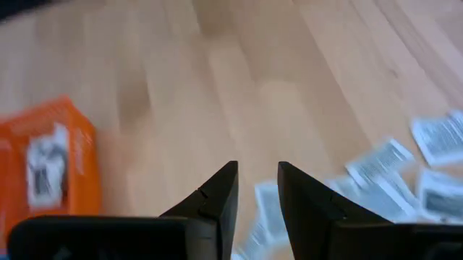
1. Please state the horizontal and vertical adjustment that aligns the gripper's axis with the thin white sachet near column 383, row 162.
Right by 143 millimeters / down by 55 millimeters
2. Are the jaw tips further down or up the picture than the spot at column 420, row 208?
Up
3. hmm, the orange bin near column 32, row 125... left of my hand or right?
Left
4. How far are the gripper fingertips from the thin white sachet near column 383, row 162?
Approximately 193 millimeters
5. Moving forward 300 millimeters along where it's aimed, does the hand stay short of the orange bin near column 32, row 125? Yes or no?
No
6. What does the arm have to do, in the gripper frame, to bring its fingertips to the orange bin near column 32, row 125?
Left by 258 millimeters / down by 34 millimeters / forward by 173 millimeters
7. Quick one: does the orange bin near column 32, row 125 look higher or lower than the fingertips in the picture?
Higher
